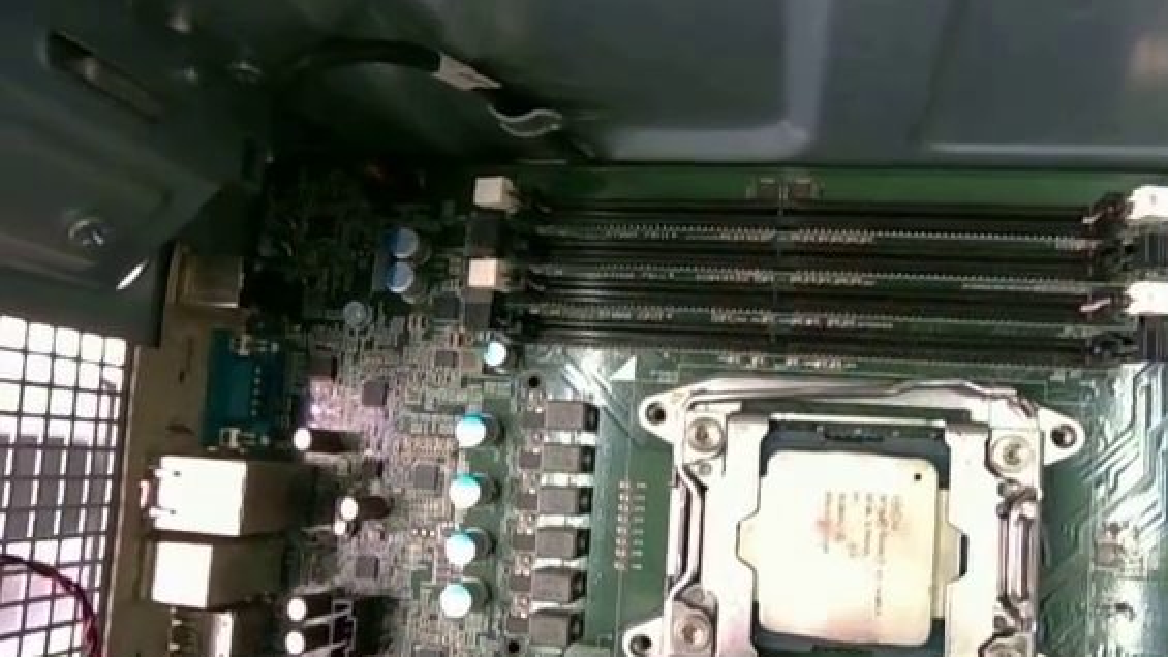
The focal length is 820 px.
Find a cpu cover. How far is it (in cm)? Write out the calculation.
Pixel: (1013, 534)
Edges: (667, 542), (1039, 554)
Span in the image = sqrt((1039 - 667)^2 + (554 - 542)^2) = 372 px
True span ≈ 8.3 cm
Depth = focal length * true span / span in the image = 820 * 8.3 / 372 = 18.3 cm
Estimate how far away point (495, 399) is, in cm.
20.9
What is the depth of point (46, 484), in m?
0.165
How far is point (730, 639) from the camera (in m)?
0.188
